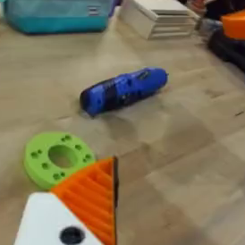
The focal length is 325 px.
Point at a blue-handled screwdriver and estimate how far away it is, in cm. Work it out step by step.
Position in the image: (124, 89)
Opposite edges: (118, 75), (129, 105)
Size in the image = sqrt((129 - 118)^2 + (105 - 75)^2) = 32 px
Physical size ≈ 5.2 cm
Distance from the camera = focal length * physical size / size in the image = 325 * 5.2 / 32 = 52.8 cm
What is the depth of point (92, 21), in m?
0.68
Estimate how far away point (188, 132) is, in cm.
58.2
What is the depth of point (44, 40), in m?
0.60
